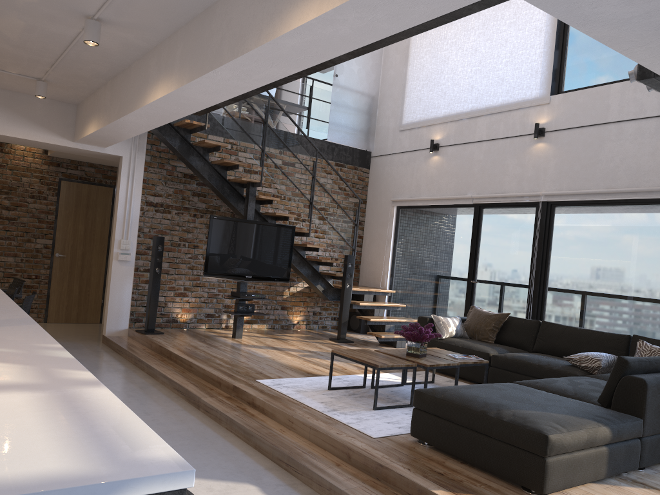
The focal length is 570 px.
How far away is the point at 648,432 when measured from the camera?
3557 millimetres

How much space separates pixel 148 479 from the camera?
1.06 m

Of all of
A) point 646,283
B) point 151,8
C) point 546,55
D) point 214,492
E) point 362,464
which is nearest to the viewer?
point 214,492

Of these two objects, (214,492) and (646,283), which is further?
(646,283)

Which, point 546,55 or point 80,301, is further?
point 80,301

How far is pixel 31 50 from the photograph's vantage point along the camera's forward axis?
4897mm

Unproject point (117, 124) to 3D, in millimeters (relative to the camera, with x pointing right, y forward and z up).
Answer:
(-2040, 5490, 1264)

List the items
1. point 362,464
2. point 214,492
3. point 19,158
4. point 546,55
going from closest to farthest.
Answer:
point 214,492, point 362,464, point 546,55, point 19,158

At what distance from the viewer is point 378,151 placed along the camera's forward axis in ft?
30.5

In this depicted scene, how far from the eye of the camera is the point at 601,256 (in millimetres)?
6194

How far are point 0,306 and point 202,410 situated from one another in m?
1.95

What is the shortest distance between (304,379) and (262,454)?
1500 mm

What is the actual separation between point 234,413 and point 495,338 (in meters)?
3.28

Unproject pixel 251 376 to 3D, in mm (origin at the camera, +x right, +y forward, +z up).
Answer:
(-711, 5187, -1093)

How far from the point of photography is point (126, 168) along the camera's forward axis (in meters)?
7.18

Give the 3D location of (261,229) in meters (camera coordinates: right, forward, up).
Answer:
(-0.87, 7.24, 0.34)

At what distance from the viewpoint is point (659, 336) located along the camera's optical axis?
5648 millimetres

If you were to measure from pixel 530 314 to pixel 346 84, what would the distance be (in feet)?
15.1

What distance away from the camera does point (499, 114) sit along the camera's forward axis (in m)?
7.36

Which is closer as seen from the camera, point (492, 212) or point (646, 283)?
point (646, 283)

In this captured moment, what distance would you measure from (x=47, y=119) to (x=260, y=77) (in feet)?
13.8

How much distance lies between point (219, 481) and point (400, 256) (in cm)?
588

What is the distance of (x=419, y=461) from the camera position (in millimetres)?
3356
